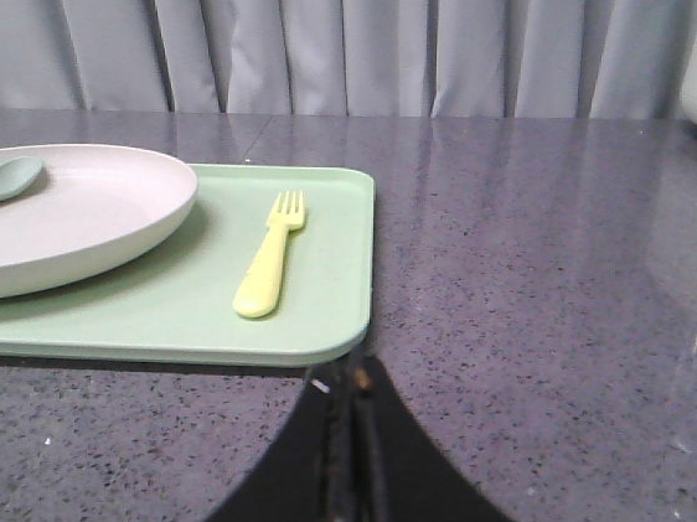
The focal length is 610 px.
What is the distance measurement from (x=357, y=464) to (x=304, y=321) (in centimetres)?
21.9

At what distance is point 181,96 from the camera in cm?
74.8

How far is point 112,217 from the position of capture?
422 mm

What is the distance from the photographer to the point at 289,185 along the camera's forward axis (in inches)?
19.47

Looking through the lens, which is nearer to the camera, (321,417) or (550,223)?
(321,417)

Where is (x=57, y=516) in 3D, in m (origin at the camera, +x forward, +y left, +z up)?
(0.203, 0.095, -0.084)

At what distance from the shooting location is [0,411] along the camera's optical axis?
0.248 m

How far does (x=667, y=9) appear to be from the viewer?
668mm

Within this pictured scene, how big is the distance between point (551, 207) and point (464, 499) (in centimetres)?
41.6

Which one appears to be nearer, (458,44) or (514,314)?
(514,314)

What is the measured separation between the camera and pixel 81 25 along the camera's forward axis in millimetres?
708

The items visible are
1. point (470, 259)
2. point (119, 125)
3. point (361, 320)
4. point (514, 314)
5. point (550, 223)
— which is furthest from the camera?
point (119, 125)

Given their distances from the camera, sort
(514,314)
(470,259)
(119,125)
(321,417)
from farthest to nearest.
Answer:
(119,125) → (470,259) → (514,314) → (321,417)

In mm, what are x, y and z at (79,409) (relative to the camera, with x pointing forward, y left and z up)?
(250, 109, -60)

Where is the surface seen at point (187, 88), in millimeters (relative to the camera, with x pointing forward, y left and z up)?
(744, 198, 212)

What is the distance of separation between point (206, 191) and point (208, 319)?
19.2cm

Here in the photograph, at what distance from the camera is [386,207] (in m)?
0.456

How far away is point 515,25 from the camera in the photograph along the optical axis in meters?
0.686

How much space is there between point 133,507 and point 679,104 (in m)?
0.726

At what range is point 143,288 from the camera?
0.338m

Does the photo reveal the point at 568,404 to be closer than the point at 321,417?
No

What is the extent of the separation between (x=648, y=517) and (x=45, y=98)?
780mm

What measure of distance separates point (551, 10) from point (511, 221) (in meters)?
0.350
